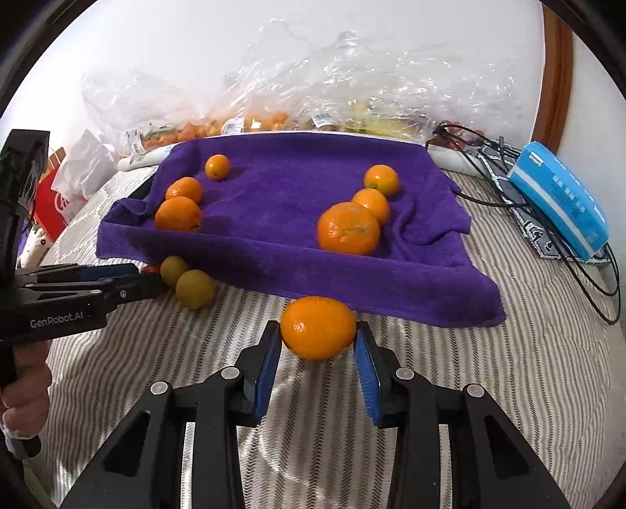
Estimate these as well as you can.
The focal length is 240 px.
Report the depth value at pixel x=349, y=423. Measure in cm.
Around 10.6 centimeters.
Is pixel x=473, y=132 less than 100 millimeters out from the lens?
No.
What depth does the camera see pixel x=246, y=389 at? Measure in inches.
Approximately 2.8 inches.
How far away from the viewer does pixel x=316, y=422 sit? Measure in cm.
About 10.7 centimeters from the camera.
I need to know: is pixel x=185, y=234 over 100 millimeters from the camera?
Yes.
